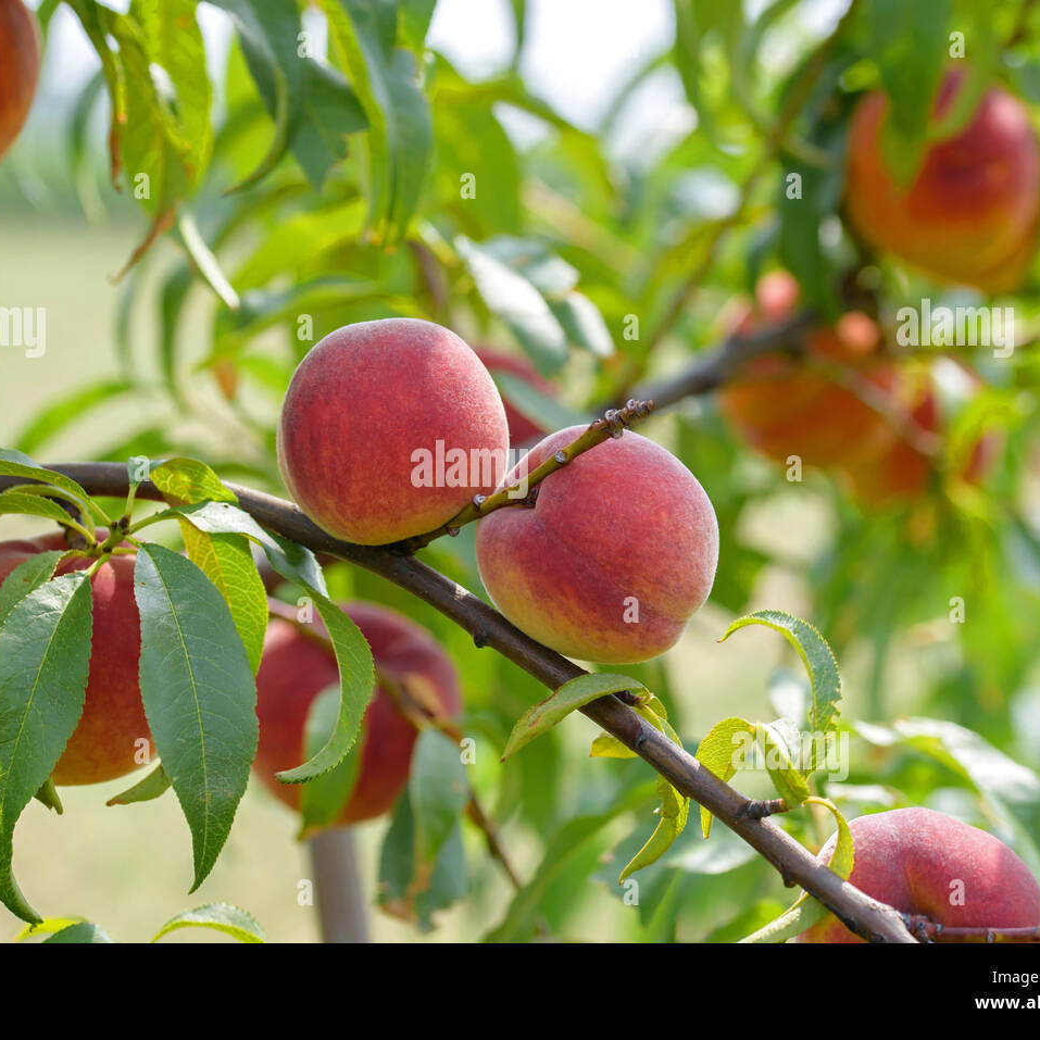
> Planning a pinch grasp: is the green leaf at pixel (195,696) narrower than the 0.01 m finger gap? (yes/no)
no
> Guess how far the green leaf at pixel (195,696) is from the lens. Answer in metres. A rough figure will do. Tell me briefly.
Looks like 0.53 m.
